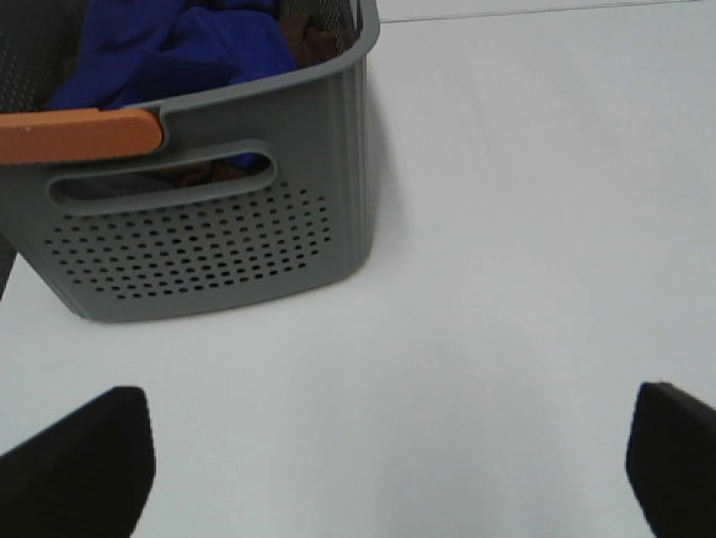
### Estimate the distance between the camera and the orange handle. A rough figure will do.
The orange handle appears at a camera distance of 292 mm.

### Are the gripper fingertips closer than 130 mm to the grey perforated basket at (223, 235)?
No.

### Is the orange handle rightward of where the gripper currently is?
No.

